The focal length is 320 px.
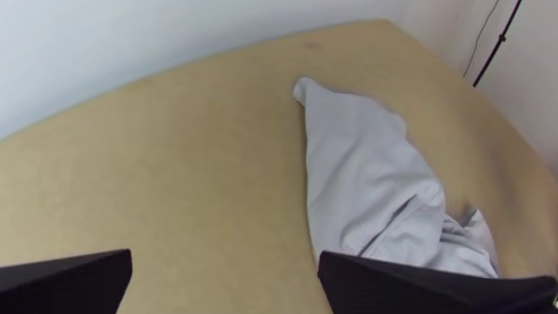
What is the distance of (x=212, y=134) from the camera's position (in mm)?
382

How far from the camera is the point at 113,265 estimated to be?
82 mm

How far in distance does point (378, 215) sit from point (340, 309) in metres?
0.225

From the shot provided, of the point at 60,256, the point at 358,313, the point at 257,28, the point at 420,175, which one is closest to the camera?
the point at 358,313

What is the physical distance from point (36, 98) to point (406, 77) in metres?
0.617

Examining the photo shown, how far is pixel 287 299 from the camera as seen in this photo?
0.276 m

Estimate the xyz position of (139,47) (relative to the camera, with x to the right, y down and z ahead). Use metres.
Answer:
(-0.195, -0.161, 0.413)

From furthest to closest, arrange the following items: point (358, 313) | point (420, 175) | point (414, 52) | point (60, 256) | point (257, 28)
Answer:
1. point (414, 52)
2. point (257, 28)
3. point (420, 175)
4. point (60, 256)
5. point (358, 313)

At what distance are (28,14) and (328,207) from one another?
0.404 metres

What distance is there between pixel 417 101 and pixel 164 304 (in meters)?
0.496

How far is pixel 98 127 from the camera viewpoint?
0.354 m

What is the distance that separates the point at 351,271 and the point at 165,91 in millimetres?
392

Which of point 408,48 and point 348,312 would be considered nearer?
point 348,312

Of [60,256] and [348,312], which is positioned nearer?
[348,312]

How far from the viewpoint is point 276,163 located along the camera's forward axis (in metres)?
0.374

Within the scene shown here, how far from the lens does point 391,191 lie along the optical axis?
31.7 cm

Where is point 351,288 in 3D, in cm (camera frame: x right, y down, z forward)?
(2.2, 3.8, 8.7)

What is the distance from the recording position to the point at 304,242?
31.6cm

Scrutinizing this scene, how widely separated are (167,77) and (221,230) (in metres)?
0.252

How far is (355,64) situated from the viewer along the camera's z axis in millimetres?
554

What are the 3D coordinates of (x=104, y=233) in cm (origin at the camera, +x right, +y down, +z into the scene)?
(-16.8, 7.5, 27.5)

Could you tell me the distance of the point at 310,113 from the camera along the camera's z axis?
1.301 feet
